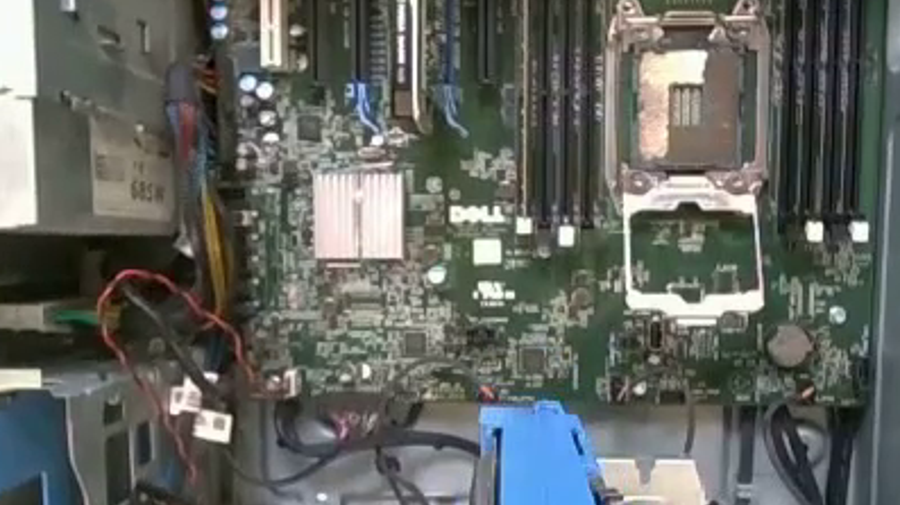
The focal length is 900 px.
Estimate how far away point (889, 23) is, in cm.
42.6
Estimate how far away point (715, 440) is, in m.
0.471
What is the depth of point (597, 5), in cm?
43.3
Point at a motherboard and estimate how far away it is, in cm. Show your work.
Position in the image: (547, 53)
Edges: (218, 101), (880, 101)
Apparent size = 880 − 218 = 662 px
Physical size ≈ 32.3 cm
Depth = focal length × physical size ÷ apparent size = 900 × 32.3 ÷ 662 = 43.9 cm
